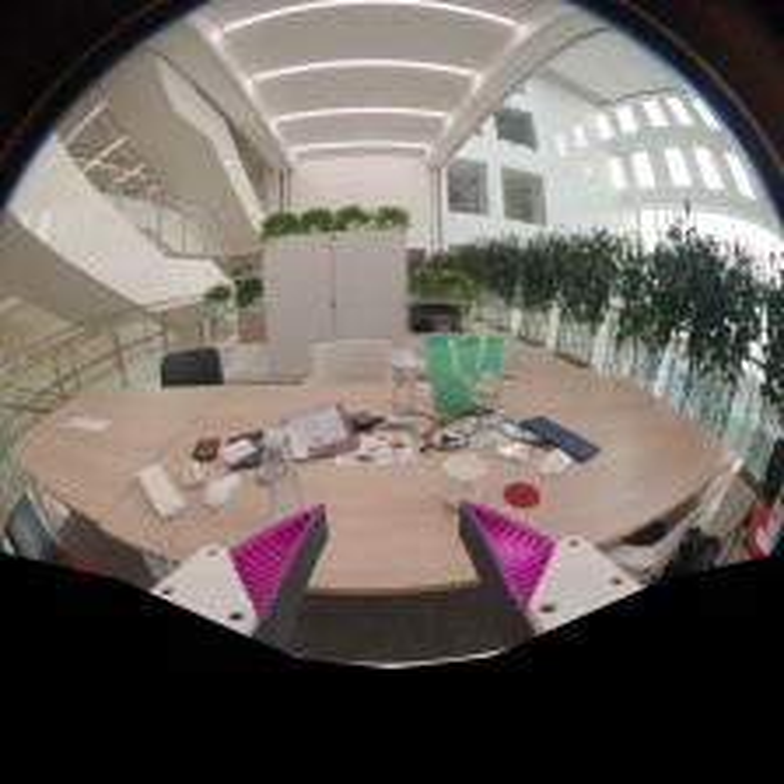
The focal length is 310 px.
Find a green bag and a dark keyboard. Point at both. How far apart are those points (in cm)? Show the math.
Green bag: pixel (467, 372), depth ~ 101.0 cm
Dark keyboard: pixel (568, 442), depth ~ 81.0 cm
Gap in the image plane ~ 35.7 cm
Depth gap = 101.0 - 81.0 = 20.0 cm
Total distance = sqrt(gap in the image plane**2 + depth gap**2) = sqrt(35.7**2 + 20.0**2) = 40.9 cm
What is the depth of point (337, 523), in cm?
56.6
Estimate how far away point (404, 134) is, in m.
6.040
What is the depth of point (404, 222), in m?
3.072
